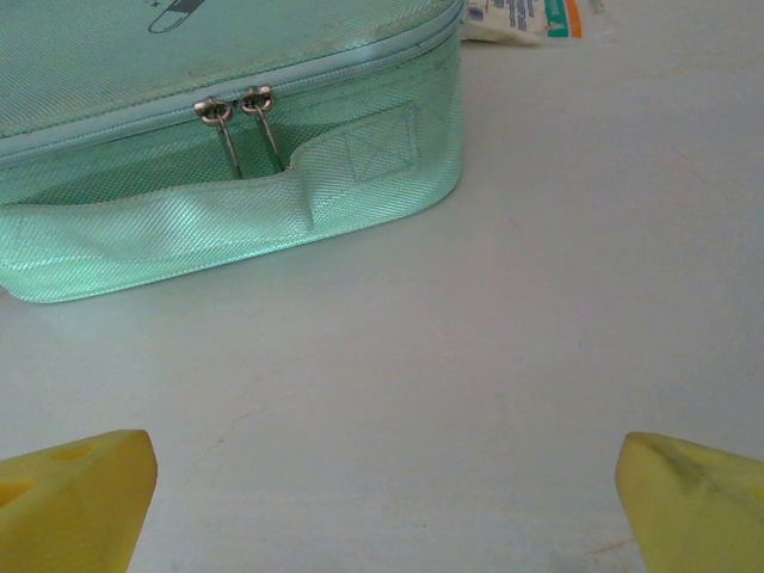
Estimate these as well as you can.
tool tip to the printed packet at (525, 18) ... 13.2 inches
